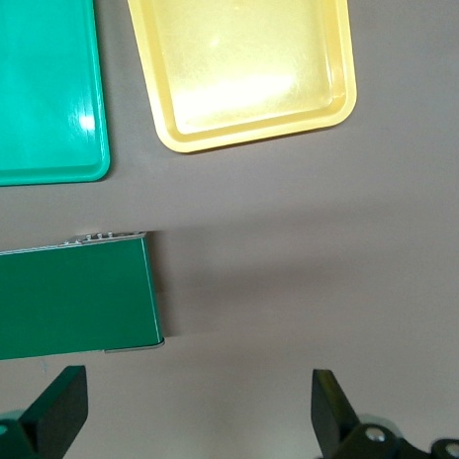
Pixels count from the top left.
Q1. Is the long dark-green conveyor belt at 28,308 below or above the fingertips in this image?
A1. above

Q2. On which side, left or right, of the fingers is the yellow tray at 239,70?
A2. right

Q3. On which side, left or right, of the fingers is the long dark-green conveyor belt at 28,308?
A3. left

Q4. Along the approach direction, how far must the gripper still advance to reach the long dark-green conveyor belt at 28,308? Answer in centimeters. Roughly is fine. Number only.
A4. 34

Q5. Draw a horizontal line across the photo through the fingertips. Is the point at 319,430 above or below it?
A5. below

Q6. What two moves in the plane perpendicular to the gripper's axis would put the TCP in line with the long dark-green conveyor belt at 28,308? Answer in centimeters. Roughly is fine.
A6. 25 to the left, then 7 down

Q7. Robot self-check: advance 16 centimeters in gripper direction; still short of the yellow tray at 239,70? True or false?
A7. true

